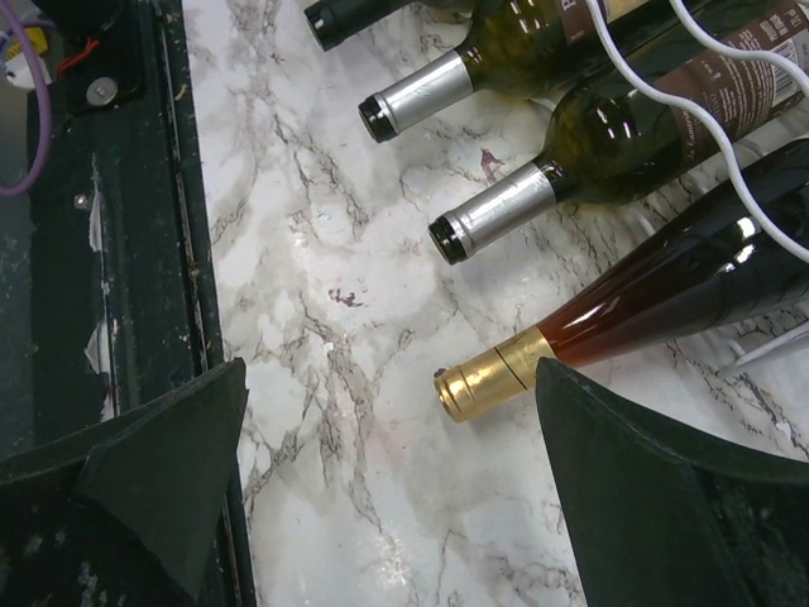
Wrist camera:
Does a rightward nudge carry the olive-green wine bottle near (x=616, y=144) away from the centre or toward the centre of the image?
Away from the centre
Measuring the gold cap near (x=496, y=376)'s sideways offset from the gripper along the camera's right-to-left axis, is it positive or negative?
Negative
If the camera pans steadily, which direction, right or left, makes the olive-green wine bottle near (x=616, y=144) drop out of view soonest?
Left
